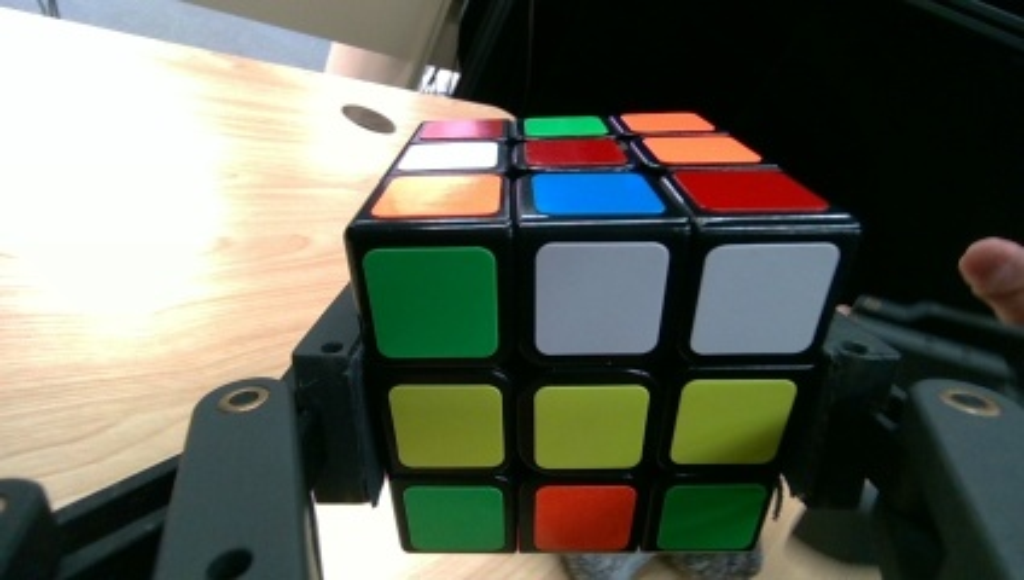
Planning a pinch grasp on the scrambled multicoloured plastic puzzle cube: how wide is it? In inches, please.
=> 2.5 inches
